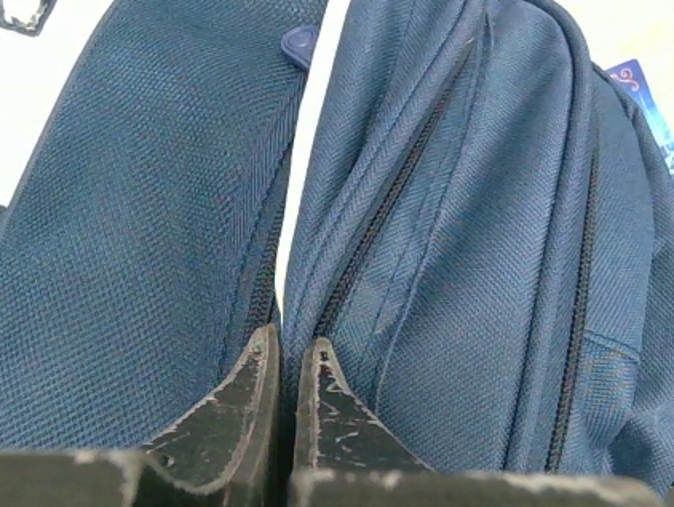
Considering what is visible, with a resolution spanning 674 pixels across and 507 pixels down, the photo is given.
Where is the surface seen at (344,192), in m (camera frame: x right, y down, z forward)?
(0.002, -0.015, 0.151)

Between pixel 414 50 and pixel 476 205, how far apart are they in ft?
0.155

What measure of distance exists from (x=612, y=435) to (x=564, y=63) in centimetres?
10.0

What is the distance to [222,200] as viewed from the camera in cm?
17.8

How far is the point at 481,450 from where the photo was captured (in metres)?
0.139

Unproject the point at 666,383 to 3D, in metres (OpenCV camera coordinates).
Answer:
(0.086, 0.034, 0.163)

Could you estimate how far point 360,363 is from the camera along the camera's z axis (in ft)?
0.474

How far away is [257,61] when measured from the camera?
0.641 ft

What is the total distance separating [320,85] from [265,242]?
0.044m

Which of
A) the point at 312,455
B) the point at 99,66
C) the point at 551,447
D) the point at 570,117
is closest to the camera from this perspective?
the point at 312,455

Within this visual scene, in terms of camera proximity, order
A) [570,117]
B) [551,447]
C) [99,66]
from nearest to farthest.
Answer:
1. [551,447]
2. [570,117]
3. [99,66]

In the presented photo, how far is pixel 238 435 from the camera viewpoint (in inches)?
3.33

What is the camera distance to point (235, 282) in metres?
0.167

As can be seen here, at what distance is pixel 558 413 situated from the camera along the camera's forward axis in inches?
5.77

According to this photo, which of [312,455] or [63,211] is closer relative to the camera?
[312,455]

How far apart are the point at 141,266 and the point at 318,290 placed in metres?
0.054

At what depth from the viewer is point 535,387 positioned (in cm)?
14.2

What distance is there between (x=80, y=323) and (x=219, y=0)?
11.3 centimetres

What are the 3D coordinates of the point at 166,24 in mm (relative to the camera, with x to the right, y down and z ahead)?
(-54, -73, 199)

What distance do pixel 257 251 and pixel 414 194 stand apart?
0.045 m

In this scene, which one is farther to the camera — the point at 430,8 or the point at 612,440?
the point at 430,8

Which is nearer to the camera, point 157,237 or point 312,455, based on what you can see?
point 312,455

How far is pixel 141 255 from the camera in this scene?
0.167m
